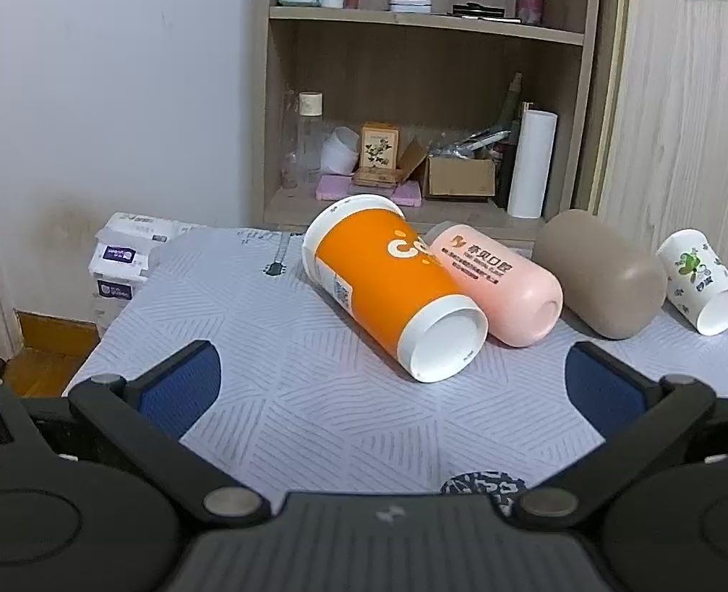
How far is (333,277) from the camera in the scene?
371 millimetres

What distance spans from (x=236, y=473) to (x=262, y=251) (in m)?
0.270

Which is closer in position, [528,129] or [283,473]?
[283,473]

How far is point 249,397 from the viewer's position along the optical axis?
1.015 ft

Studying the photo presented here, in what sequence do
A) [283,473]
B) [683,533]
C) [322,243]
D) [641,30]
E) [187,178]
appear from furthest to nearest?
[187,178], [641,30], [322,243], [283,473], [683,533]

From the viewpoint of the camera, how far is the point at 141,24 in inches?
38.60

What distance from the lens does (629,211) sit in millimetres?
709

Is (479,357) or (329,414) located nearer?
(329,414)

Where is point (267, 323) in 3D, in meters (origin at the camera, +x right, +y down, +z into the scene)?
(-0.069, 0.020, 0.383)

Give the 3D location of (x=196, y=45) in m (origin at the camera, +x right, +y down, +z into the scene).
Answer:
(-0.360, -0.514, 1.002)

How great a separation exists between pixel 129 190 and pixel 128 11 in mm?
414

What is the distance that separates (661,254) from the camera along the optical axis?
42.5 centimetres

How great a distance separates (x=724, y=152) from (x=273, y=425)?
74.3cm

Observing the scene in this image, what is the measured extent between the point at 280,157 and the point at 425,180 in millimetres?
246

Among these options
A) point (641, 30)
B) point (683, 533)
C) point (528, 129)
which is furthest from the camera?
point (528, 129)

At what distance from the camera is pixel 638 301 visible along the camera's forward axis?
364 millimetres

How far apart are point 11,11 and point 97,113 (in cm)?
36.4

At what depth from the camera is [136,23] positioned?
979 mm

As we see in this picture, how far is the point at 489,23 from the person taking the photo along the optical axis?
2.158 feet

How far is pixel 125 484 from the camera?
6.4 centimetres

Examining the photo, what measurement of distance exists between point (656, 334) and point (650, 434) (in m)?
0.373

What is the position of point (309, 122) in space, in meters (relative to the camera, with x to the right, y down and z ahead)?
(-0.092, -0.288, 0.864)

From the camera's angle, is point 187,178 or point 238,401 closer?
point 238,401
